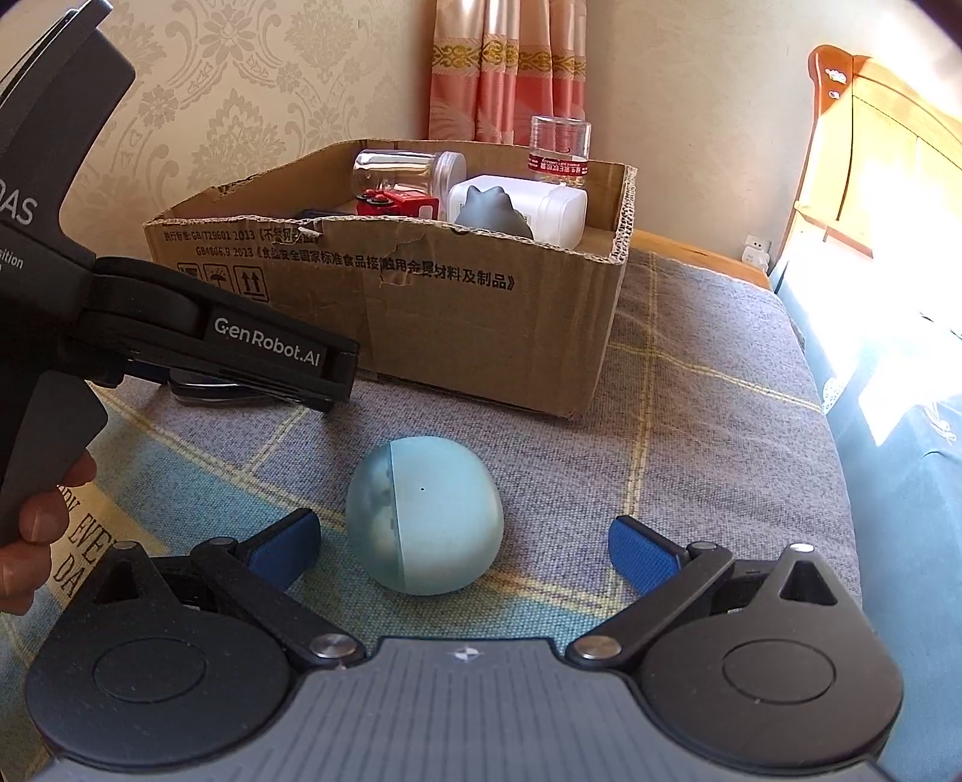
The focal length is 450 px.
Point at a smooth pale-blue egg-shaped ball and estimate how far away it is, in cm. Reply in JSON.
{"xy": [432, 555], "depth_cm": 12.3}
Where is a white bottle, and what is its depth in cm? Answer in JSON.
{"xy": [552, 210], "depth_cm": 25.3}
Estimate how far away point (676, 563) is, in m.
0.092
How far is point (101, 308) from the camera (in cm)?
7.3
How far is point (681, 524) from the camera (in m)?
0.154
